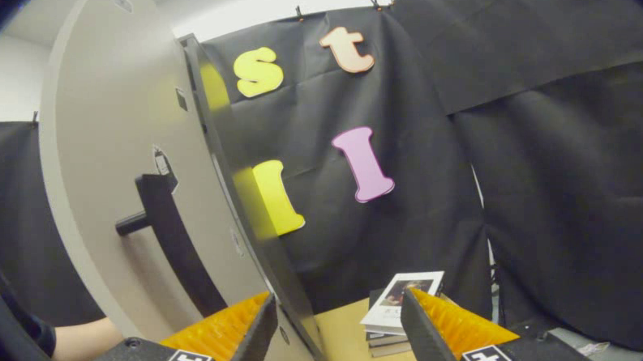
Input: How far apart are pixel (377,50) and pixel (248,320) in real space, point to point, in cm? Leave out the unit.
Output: 123.0
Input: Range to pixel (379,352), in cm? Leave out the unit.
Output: 49.9
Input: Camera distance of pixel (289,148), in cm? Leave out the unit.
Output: 98.9
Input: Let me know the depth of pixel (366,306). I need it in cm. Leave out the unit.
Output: 74.7
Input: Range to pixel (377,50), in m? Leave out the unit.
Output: 1.034
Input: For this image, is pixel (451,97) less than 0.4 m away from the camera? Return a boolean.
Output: false
